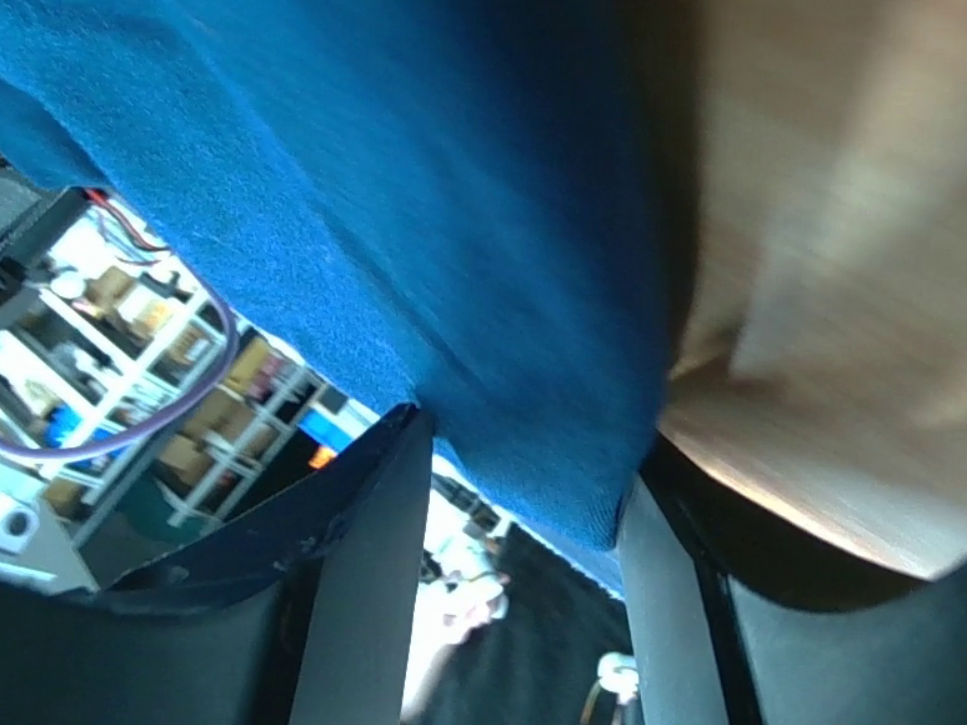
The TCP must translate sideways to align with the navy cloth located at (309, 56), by 0.8 inches left.
